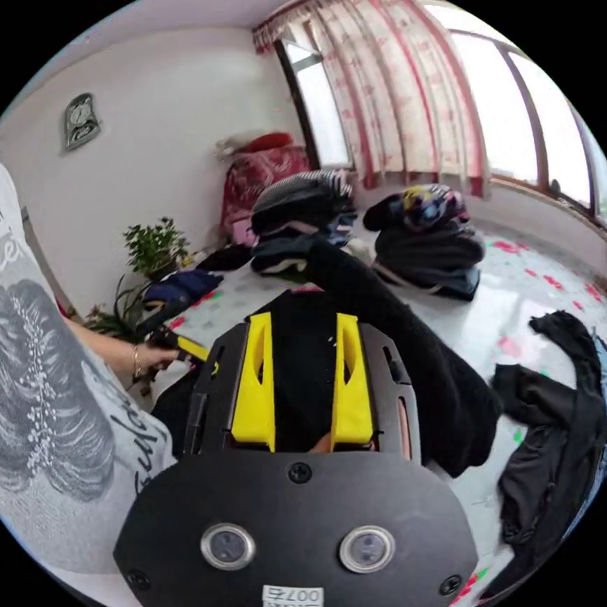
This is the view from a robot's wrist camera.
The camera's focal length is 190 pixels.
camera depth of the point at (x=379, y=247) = 75.2 centimeters
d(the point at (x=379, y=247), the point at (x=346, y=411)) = 79.6 centimeters
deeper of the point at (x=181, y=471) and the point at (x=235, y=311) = the point at (x=235, y=311)
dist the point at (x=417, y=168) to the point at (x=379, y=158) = 39.3 centimeters
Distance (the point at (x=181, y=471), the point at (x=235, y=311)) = 81.7 centimeters
